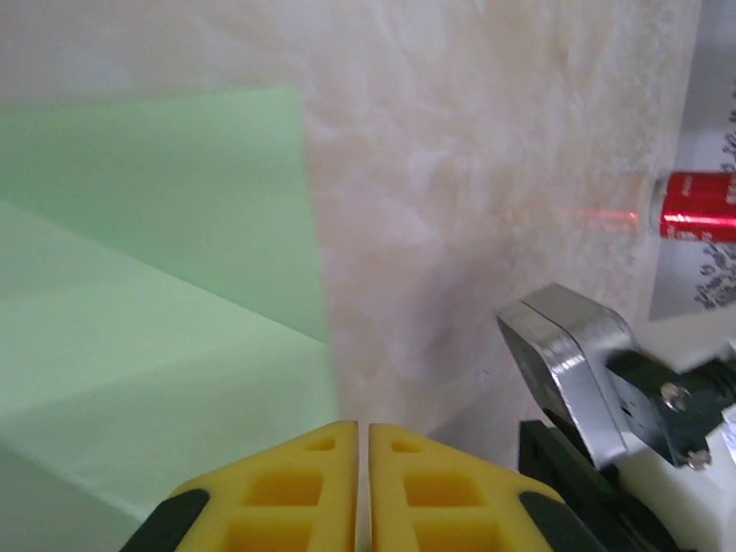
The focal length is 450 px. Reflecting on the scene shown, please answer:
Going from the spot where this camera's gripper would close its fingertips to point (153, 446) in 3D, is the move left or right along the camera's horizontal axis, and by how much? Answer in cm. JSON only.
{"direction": "left", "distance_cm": 4.2}

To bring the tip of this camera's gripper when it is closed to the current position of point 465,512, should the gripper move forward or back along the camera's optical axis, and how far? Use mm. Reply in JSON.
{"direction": "back", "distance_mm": 34}

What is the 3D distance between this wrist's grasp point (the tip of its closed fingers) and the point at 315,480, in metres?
0.025

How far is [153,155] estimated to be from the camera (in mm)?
79

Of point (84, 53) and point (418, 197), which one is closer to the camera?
point (84, 53)

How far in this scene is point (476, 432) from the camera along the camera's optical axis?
206 mm

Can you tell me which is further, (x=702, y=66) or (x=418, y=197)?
(x=702, y=66)

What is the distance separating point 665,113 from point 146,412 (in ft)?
1.630

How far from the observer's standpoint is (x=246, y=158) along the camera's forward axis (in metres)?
0.094

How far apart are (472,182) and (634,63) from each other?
9.24 inches

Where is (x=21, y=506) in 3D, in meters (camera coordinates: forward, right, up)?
(0.073, -0.055, -0.037)

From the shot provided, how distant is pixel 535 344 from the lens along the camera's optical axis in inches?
4.71

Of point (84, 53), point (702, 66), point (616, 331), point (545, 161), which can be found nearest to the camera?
point (84, 53)

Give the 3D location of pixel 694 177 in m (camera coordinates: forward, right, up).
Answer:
(0.416, 0.310, 0.095)

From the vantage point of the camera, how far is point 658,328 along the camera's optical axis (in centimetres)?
11.1

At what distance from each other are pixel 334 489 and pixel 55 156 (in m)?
0.065

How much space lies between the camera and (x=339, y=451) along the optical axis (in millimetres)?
77

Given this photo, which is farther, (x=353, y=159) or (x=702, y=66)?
(x=702, y=66)

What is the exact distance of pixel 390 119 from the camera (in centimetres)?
12.6

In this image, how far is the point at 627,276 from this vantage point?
1.326 ft

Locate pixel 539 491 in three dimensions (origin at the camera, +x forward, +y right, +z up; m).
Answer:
(0.065, 0.026, -0.030)

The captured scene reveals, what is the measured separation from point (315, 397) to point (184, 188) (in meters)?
0.064

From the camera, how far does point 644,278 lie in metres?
0.473

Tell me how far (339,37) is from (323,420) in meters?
0.098

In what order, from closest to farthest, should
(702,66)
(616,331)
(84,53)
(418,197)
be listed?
1. (84,53)
2. (616,331)
3. (418,197)
4. (702,66)

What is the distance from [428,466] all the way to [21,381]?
0.065 meters

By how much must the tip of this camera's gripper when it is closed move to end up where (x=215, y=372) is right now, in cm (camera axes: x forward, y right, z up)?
(0.2, -3.2, 1.5)
